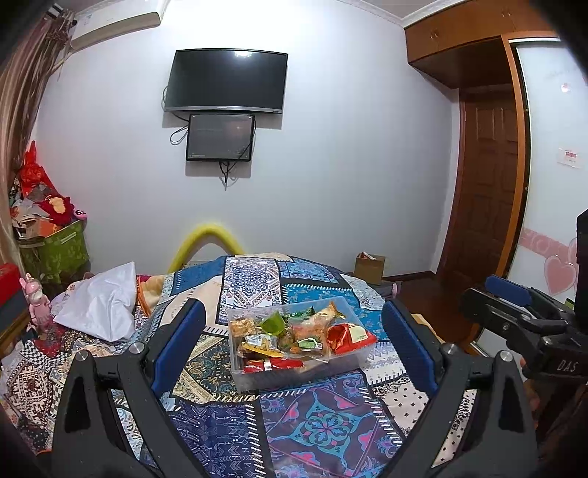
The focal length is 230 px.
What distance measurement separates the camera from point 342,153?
4.824 feet

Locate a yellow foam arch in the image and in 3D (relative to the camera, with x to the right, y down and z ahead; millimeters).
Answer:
(207, 231), at (-553, -39, 1370)

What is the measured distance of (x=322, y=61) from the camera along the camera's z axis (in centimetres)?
121.5

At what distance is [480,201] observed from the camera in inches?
57.90

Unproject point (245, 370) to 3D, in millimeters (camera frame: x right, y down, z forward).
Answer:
(-74, 202, 297)

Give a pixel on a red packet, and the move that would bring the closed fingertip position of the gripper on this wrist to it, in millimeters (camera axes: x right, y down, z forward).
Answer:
[349,335], offset (98, 137, 234)

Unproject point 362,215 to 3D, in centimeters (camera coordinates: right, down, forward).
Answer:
(52.2, -16.7, 166.9)

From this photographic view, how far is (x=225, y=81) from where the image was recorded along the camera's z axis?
105.8 centimetres

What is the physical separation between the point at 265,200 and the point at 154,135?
33.80 inches

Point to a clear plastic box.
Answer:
[257,382]

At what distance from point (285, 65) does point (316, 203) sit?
3.165ft

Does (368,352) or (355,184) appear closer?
(368,352)

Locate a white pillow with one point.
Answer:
(99, 307)

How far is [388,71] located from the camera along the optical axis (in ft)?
4.402

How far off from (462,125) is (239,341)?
243.6cm

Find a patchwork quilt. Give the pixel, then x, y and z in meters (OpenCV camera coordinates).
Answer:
[312, 430], at (0.028, 0.292, 0.248)

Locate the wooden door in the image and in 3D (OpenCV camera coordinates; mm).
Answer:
[485, 191], at (1659, -396, 1405)

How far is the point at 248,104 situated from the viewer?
45.15 inches

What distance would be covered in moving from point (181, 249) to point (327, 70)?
5.170 ft

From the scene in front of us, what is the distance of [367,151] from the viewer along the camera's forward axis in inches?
59.64

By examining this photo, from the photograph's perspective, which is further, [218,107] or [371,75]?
[371,75]

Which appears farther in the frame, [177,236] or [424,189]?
[424,189]

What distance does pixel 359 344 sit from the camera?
356 millimetres
